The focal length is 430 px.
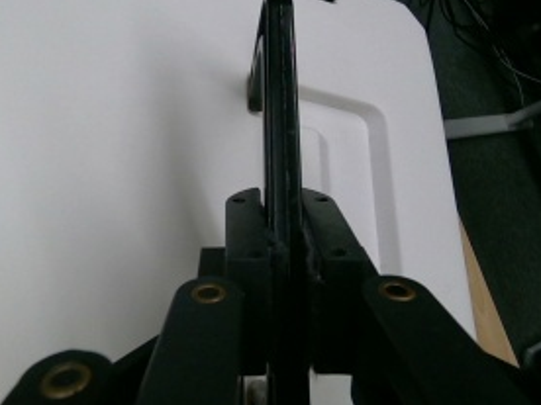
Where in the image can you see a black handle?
[277, 85]

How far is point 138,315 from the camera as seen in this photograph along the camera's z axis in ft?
0.499

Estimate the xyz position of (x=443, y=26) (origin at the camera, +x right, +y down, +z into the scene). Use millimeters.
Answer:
(643, -658, 1615)

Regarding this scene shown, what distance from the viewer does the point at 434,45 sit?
61.55 inches

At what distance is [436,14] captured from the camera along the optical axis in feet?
5.287

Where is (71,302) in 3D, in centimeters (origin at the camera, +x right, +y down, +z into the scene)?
(-6.5, 3.3, 13.6)

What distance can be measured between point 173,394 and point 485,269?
1511mm

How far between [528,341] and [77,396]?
162.8 cm

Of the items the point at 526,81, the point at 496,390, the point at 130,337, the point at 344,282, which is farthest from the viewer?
the point at 526,81

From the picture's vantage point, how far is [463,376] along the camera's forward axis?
0.056m

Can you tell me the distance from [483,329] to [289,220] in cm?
43.6

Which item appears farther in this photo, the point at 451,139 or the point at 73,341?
the point at 451,139

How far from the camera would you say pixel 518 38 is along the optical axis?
1.800 m

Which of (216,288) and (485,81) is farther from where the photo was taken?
(485,81)

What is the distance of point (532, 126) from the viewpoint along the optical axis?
5.519ft

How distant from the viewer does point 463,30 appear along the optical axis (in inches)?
65.53

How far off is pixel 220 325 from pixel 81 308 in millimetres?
94

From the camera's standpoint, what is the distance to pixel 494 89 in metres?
1.655
